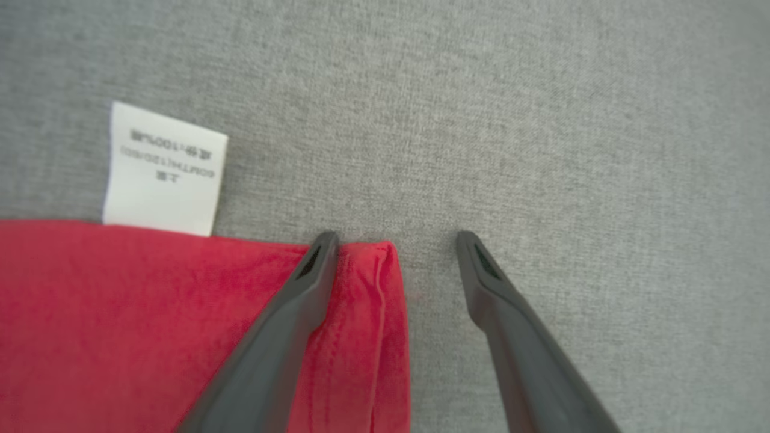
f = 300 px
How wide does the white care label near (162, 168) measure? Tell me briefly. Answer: The white care label near (162, 168): about 2.9 centimetres.
